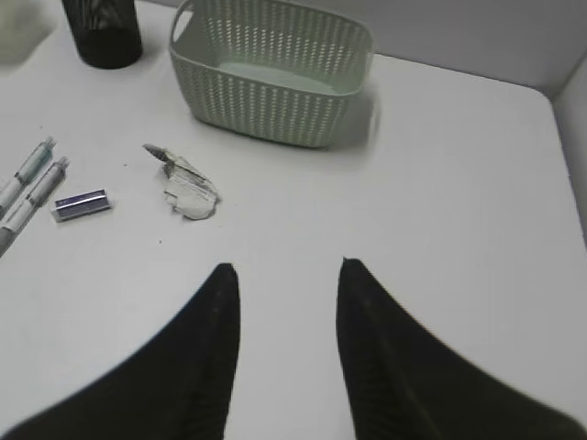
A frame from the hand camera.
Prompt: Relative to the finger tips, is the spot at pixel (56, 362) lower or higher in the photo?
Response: lower

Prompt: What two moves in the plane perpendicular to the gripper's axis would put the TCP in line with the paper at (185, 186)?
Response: left by 9.6 cm; down by 9.1 cm

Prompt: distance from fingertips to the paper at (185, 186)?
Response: approx. 33.0 cm

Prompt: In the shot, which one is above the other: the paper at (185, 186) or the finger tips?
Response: the paper at (185, 186)

